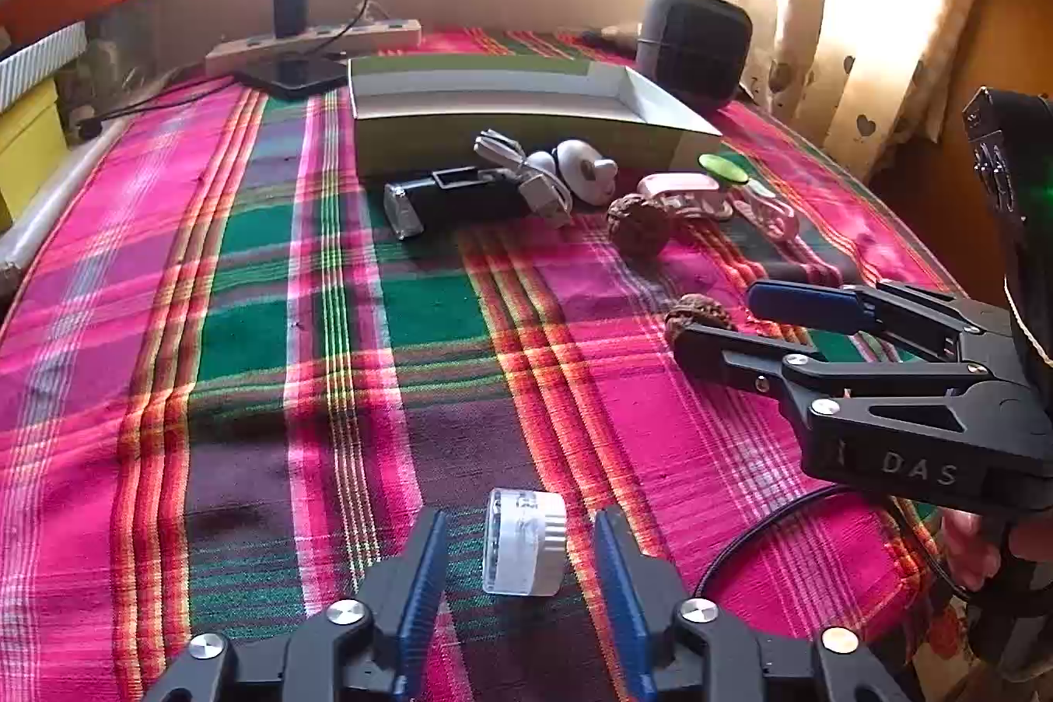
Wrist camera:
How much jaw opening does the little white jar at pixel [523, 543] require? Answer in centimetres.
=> roughly 2.0 centimetres
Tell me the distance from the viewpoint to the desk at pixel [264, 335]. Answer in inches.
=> Maybe 6.4 inches.
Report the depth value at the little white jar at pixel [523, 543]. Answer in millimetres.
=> That's 110 millimetres.
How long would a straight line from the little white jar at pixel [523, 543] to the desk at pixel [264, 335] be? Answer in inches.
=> Around 4.9 inches, point to point.
